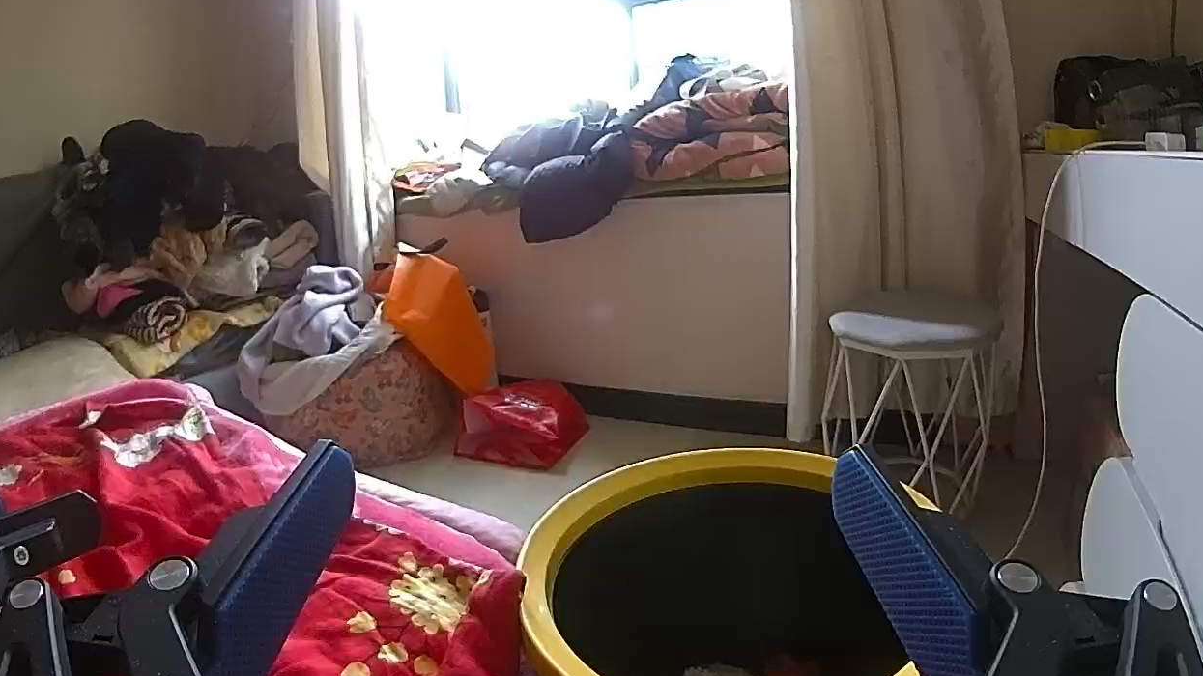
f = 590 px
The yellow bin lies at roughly 0.408 metres from the camera.
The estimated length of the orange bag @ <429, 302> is 0.408 metres.
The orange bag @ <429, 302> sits 1.607 metres from the camera.
